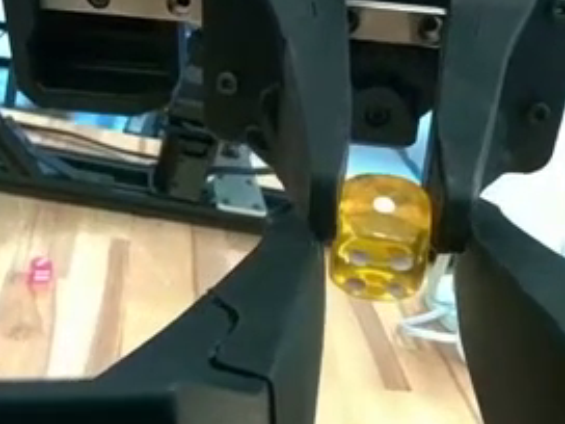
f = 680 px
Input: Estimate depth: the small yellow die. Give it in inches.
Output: 4
